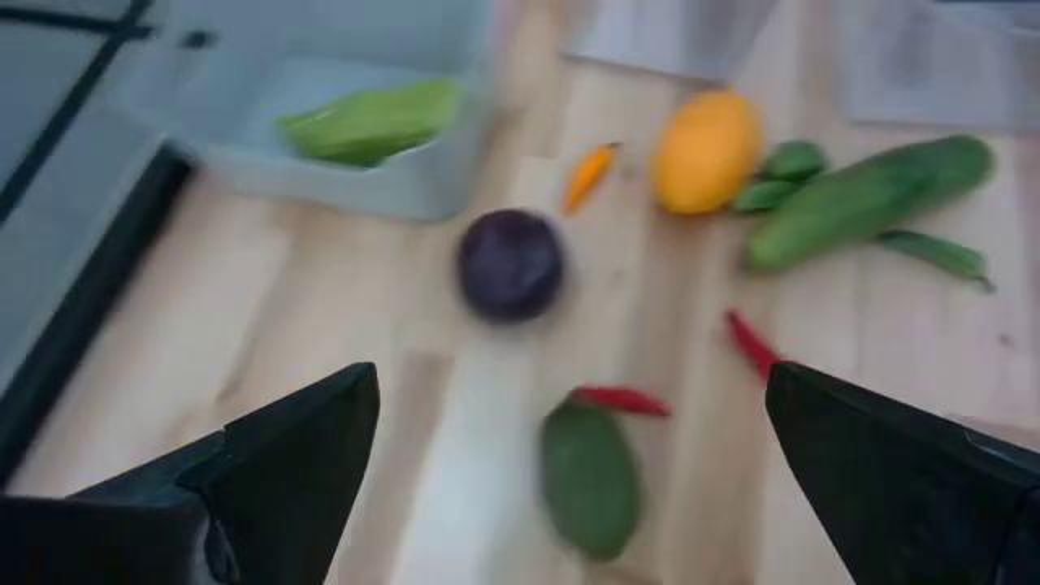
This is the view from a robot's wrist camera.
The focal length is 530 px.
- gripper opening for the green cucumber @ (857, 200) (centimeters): 4.1
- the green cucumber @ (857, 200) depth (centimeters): 29.1
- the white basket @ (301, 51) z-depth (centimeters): 40.2
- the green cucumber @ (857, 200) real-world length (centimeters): 15.4
